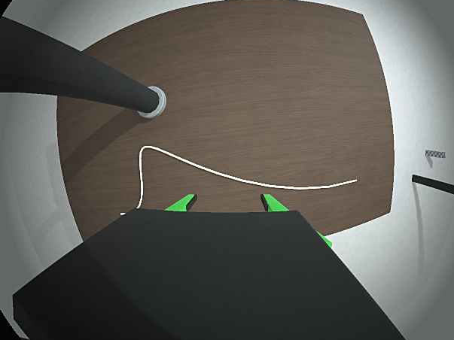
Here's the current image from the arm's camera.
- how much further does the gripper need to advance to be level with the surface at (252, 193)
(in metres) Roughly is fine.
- 0.29 metres
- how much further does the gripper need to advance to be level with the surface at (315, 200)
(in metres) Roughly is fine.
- 0.30 metres
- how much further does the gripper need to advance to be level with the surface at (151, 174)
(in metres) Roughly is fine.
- 0.29 metres
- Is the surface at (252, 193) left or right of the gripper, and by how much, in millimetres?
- 48 millimetres right
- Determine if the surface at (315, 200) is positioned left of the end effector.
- no
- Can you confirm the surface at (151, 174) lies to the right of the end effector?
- no
